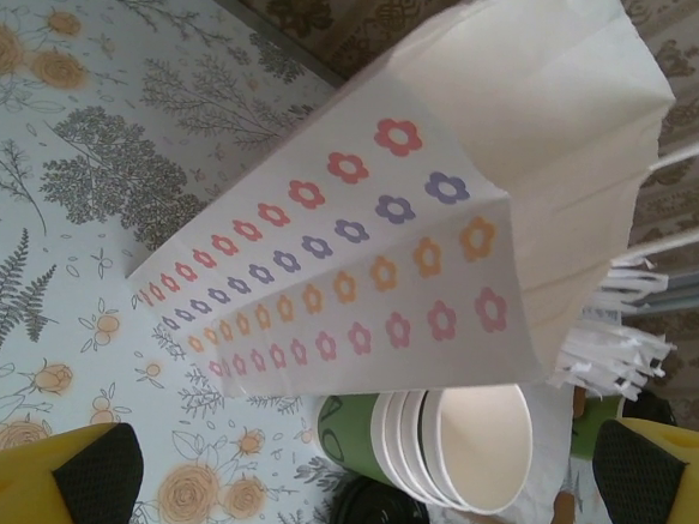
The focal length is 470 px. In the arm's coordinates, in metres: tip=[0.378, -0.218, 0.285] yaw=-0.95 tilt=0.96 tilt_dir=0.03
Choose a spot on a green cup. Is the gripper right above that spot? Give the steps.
Green cup: pixel (351, 420)
Spot straight below the gripper: (104, 423)
Error right in the image ≈ 0.145 m
Error up in the image ≈ 0.001 m
Image right, in the arm's axes = (cos(yaw), sin(yaw)) = (cos(-0.95), sin(-0.95)) = (0.582, -0.813)
Image up, in the arm's axes = (-sin(yaw), cos(yaw)) = (0.813, 0.582)
Move = error right × image right + error up × image up = 0.145 × (0.582, -0.813) + 0.001 × (0.813, 0.582) = (0.085, -0.117) m
Target = tip + move = (0.378, -0.218) + (0.085, -0.117) = (0.463, -0.335) m
Length of the move = √(0.085² + (-0.117)²) = 0.145 m
Lined up (within 0.02 m)? 0.145 ≥ 0.02, so no
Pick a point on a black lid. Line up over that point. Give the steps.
Black lid: pixel (379, 522)
Spot straight below the gripper: (104, 423)
Error right in the image ≈ 0.210 m
Error up in the image ≈ -0.080 m
Image right, in the arm's axes = (cos(yaw), sin(yaw)) = (cos(-0.95), sin(-0.95)) = (0.582, -0.813)
Image up, in the arm's axes = (-sin(yaw), cos(yaw)) = (0.813, 0.582)
Move = error right × image right + error up × image up = 0.210 × (0.582, -0.813) + (-0.080) × (0.813, 0.582) = (0.057, -0.217) m
Target = tip + move = (0.378, -0.218) + (0.057, -0.217) = (0.435, -0.435) m
Length of the move = √(0.057² + (-0.217)²) = 0.224 m
Lined up before the move (within 0.02 m)? 0.224 ≥ 0.02, so no
